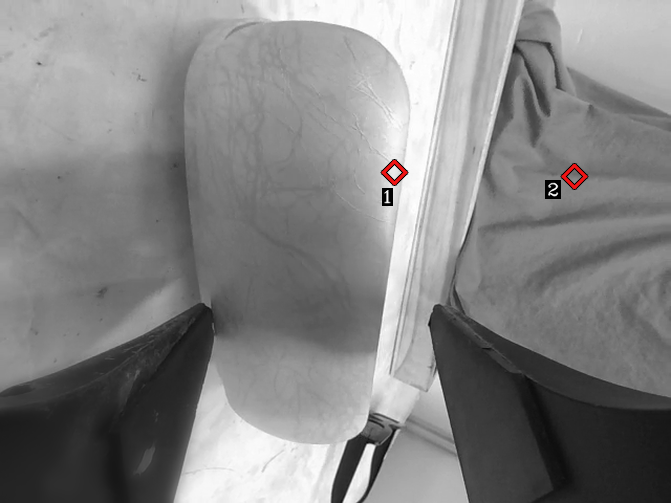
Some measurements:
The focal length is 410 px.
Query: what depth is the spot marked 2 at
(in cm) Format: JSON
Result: {"estimate_cm": 44.2}
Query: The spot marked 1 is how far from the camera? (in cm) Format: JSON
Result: {"estimate_cm": 11.6}
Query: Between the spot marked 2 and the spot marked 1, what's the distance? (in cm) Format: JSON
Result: {"estimate_cm": 41.1}
